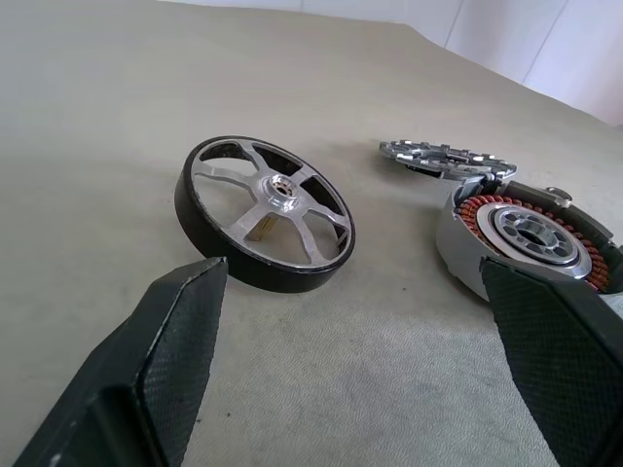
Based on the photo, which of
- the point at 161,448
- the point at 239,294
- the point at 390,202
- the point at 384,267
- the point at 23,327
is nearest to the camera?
the point at 161,448

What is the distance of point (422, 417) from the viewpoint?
5.30 inches

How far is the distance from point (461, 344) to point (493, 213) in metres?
0.08

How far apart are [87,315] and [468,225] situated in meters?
0.17

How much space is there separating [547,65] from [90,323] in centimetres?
113.2

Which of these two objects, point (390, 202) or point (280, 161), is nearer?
point (280, 161)

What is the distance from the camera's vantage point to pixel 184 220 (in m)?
0.14

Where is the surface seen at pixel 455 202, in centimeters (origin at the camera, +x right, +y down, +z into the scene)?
(7.9, -1.9, 21.1)

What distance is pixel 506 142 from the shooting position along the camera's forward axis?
0.36 m

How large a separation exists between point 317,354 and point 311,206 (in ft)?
0.22

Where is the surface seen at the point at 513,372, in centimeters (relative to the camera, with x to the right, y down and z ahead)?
(4.7, 3.1, 8.8)

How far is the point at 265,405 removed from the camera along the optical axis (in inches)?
4.95

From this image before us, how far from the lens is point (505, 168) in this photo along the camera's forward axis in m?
0.24

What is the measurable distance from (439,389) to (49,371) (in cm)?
13.3

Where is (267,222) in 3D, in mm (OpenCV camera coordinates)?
(-20, -7, 173)

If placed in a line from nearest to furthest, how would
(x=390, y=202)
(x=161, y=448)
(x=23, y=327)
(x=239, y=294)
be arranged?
1. (x=161, y=448)
2. (x=23, y=327)
3. (x=239, y=294)
4. (x=390, y=202)

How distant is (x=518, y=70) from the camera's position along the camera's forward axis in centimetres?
91.3

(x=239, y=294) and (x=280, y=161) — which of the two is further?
(x=280, y=161)

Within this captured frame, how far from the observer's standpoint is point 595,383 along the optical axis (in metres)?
0.06

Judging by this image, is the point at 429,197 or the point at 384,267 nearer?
the point at 384,267

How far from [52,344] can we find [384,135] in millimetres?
262

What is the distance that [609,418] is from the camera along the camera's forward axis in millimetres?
61

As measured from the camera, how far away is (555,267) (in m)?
0.18
